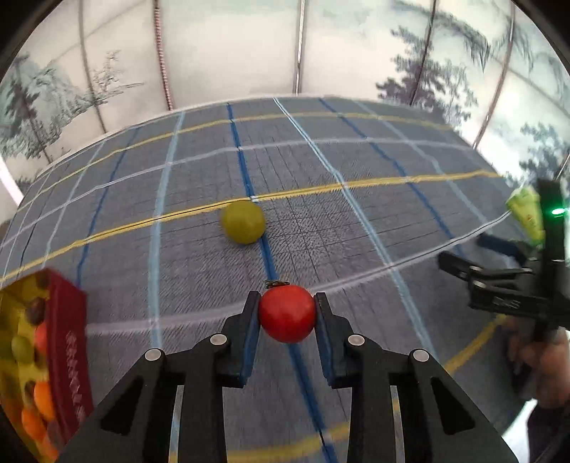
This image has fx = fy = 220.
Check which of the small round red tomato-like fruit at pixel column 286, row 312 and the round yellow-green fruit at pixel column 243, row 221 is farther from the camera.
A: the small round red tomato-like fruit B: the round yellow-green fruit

B

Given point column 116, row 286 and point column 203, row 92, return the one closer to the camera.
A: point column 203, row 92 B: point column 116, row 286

B

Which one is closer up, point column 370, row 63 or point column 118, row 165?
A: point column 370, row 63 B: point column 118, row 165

B

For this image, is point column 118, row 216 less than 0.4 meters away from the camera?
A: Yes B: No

A

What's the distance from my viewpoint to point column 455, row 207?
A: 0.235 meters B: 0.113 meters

A

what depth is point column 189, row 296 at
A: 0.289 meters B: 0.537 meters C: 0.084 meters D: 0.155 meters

D

